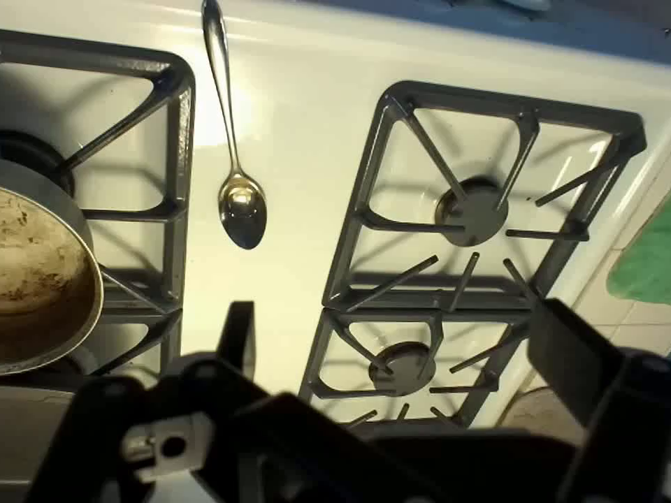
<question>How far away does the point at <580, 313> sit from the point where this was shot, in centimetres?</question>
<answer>64.5 cm.</answer>
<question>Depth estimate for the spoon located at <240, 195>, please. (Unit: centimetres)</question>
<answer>42.4 cm.</answer>
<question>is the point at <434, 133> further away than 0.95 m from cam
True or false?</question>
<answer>False.</answer>
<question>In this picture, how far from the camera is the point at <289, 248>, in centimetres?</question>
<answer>47.6 cm.</answer>
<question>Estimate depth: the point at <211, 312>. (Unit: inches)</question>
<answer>19.6 in.</answer>
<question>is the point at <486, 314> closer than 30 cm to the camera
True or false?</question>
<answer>False.</answer>
